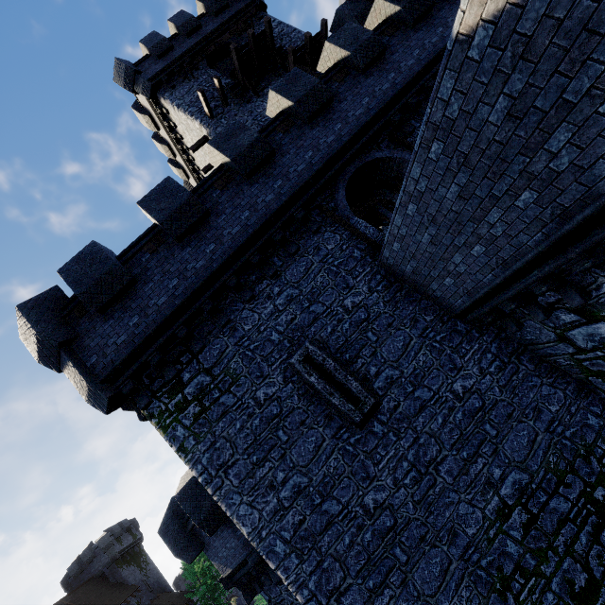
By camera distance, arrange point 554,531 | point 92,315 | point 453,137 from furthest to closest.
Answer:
point 92,315 > point 554,531 > point 453,137

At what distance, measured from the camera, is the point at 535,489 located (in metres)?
6.88

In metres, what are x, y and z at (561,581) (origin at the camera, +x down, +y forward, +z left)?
(5.83, 6.31, -5.41)

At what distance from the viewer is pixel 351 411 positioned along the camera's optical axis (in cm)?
753

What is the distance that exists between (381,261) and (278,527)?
7243 mm

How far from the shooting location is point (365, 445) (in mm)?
7465

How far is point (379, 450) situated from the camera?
24.3 ft

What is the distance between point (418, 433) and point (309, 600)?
436cm

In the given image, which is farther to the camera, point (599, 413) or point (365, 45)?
point (365, 45)

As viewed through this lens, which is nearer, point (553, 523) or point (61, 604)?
point (553, 523)

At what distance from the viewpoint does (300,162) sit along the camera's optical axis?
32.7ft

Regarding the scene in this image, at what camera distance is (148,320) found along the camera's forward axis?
8.55 meters

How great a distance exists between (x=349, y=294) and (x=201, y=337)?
4.45 m

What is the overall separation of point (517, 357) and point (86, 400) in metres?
11.6

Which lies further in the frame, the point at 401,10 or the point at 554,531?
the point at 401,10

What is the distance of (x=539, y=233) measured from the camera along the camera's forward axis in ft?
15.2

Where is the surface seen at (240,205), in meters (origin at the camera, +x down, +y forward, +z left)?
(-3.07, 9.58, 1.96)

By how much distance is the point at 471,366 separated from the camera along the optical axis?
7859mm

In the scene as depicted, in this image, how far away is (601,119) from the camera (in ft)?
10.3

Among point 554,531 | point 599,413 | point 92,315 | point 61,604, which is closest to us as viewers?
point 554,531

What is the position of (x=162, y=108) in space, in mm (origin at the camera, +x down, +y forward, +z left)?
(-12774, 19891, 9230)

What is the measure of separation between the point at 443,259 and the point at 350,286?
283 cm

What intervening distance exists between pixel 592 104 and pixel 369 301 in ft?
19.7
